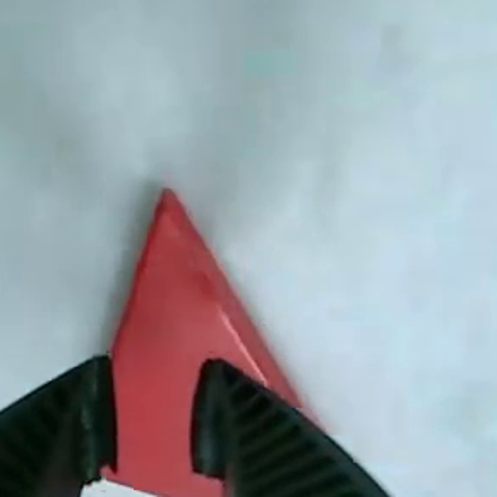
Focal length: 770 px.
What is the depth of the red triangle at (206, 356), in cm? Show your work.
Physical size ≈ 3.4 cm
Edges: (119, 329), (291, 384)
Size in pixels = √((291 - 119)² + (384 - 329)²) = 181 px
Distance = focal length · physical size / size in pixels = 770 · 3.4 / 181 = 14.5 cm
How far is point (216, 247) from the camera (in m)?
0.135
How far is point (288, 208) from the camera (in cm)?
12.9
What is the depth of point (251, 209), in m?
0.130
